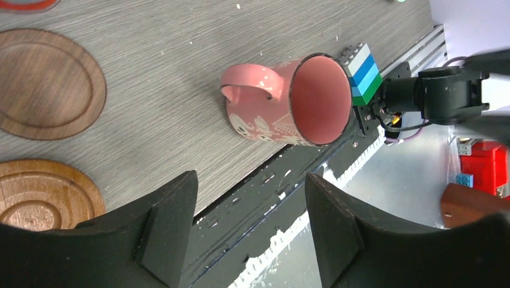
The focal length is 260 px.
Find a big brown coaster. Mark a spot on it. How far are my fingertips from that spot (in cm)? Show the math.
Where the fingertips would meet: pixel (249, 176), depth ≈ 14.9 cm
Big brown coaster: pixel (52, 77), depth ≈ 21.3 cm
Ahead = object depth - fingertip depth = 21.3 - 14.9 = 6.4 cm
Right of the fingertips ≈ -16.5 cm
Down from the fingertips ≈ -7.4 cm
Distance = sqrt(ahead^2 + right^2 + down^2) = sqrt(6.4^2 + (-16.5)^2 + (-7.4)^2) = 19.2 cm
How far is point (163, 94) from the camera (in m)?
0.270
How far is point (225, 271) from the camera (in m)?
0.329
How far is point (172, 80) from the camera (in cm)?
27.4
